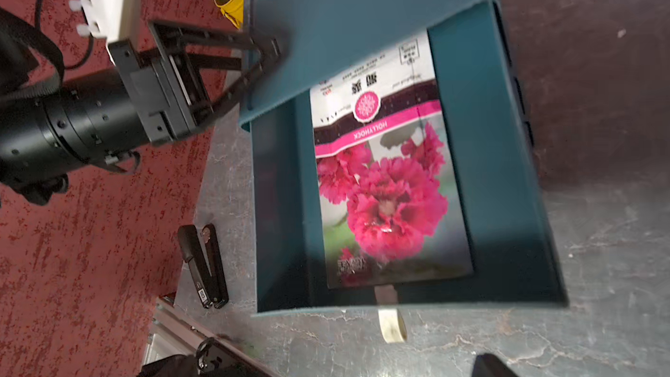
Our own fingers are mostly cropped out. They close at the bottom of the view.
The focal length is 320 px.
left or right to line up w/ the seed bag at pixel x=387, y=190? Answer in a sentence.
In this image, the seed bag at pixel x=387, y=190 sits on the gripper's right.
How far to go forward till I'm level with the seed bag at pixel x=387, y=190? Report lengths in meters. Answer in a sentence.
In the gripper's forward direction, the gap from the tips to the seed bag at pixel x=387, y=190 measures 0.152 meters.
